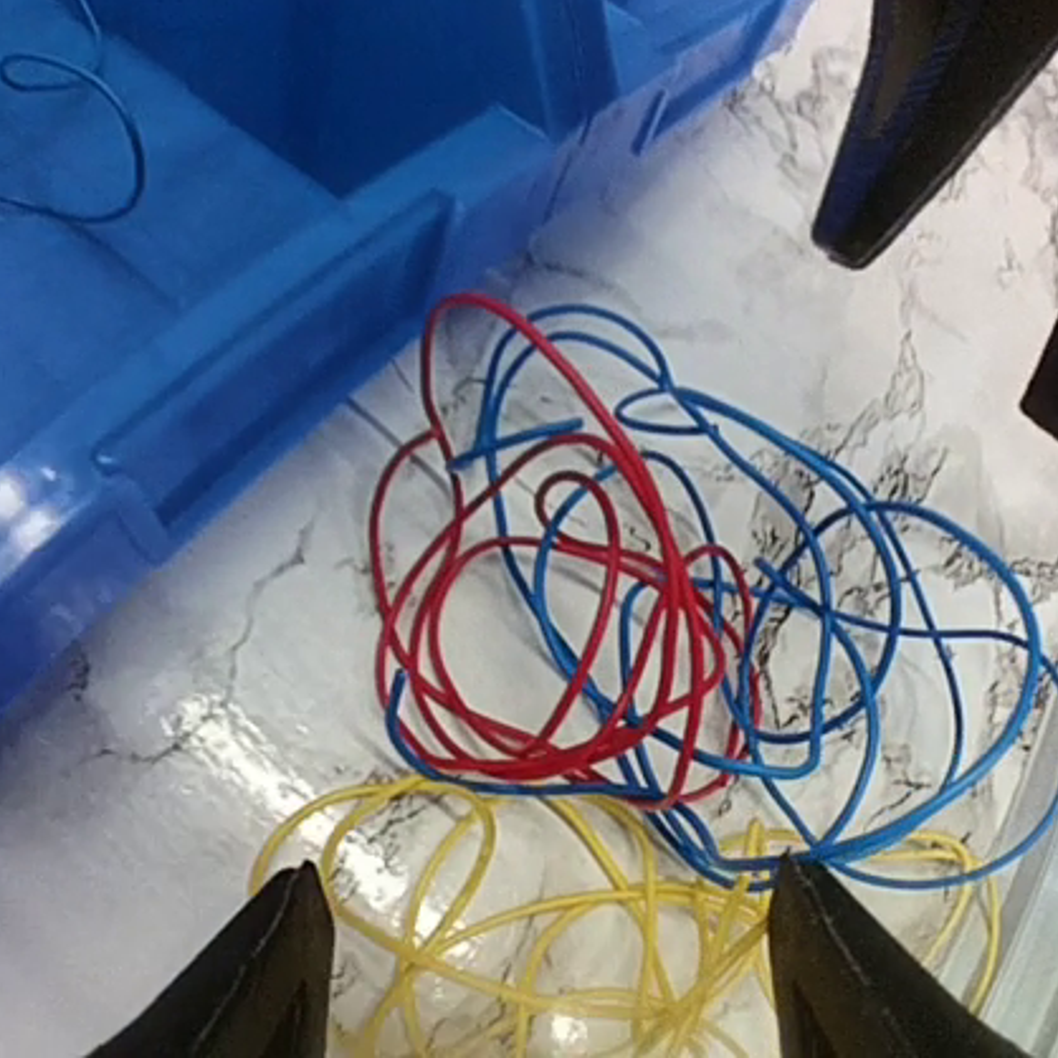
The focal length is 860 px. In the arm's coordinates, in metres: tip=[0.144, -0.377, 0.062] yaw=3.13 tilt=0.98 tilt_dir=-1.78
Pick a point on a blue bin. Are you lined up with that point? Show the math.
Blue bin: pixel (383, 51)
Spot straight below the gripper: (467, 912)
Gap right in the image ≈ -0.034 m
Gap up in the image ≈ 0.156 m
Image right, in the arm's axes = (cos(yaw), sin(yaw)) = (cos(3.13), sin(3.13)) = (-1.000, 0.012)
Image up, in the arm's axes = (-sin(yaw), cos(yaw)) = (-0.012, -1.000)
Move = gap right · image right + gap up · image up = -0.034 · (-1.000, 0.012) + 0.156 · (-0.012, -1.000) = (0.032, -0.156) m
New position = tip + move = (0.144, -0.377) + (0.032, -0.156) = (0.176, -0.533) m
Distance to move = √(0.032² + (-0.156)²) = 0.159 m
Lined up (within 0.02 m)? 0.159 ≥ 0.02, so no
